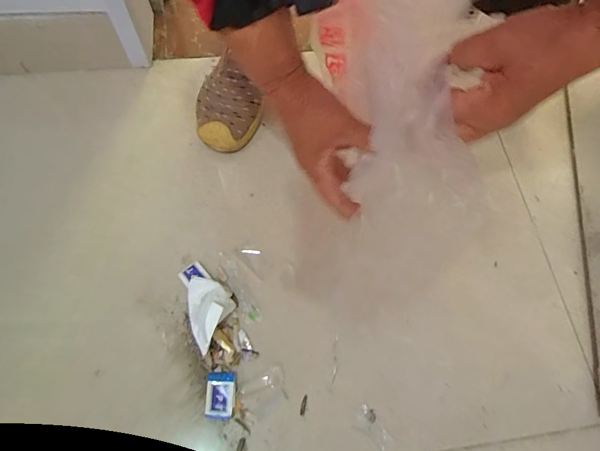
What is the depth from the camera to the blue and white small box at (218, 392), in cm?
43.2
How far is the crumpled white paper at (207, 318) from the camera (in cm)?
44.9
